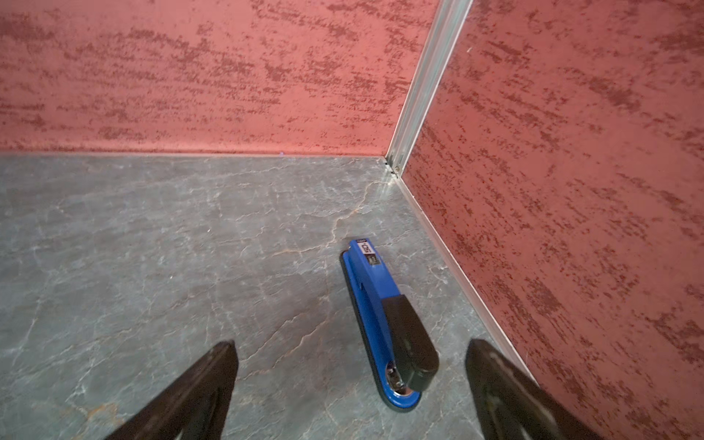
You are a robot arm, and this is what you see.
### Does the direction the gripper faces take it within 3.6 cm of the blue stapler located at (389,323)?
no

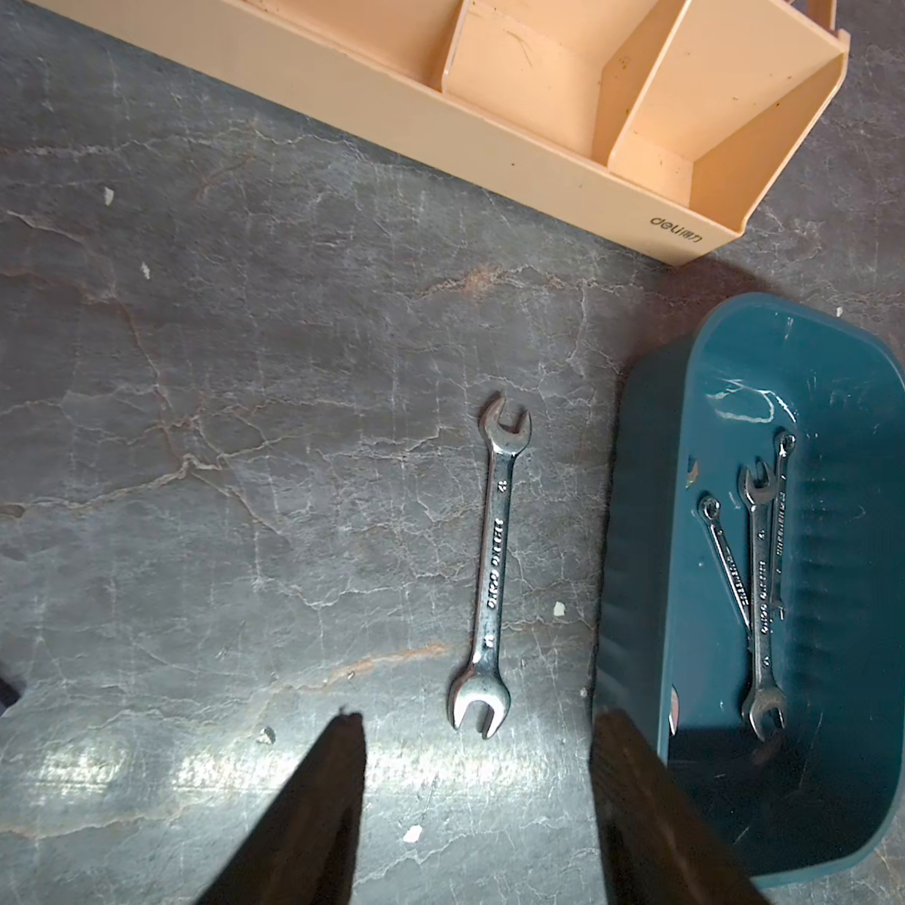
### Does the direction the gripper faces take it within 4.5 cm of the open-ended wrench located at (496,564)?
no

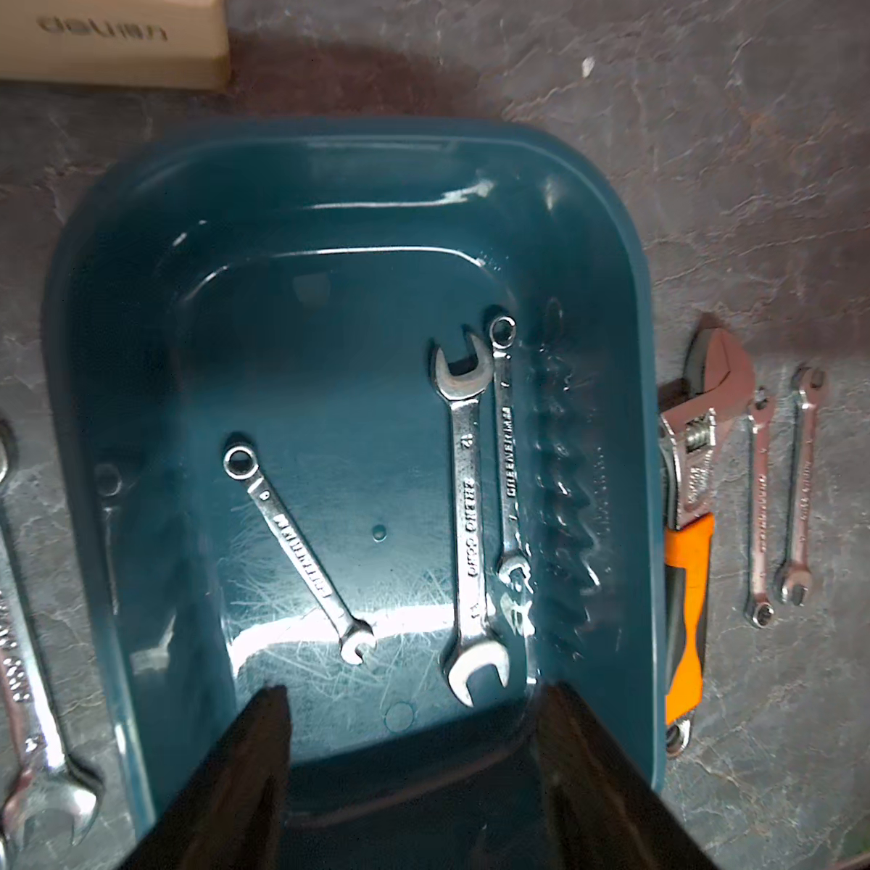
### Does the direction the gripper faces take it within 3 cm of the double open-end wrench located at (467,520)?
no

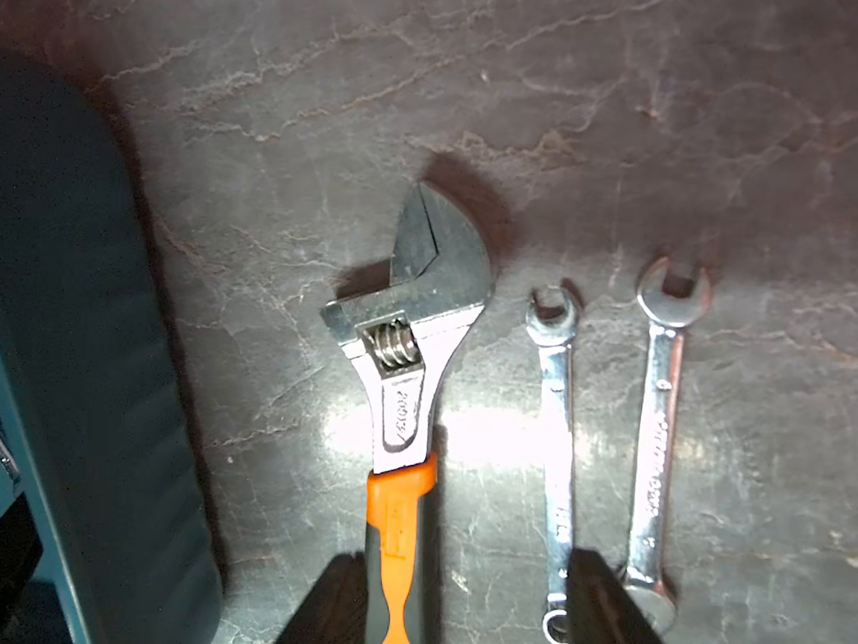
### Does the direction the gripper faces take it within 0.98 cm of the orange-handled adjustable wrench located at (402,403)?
no

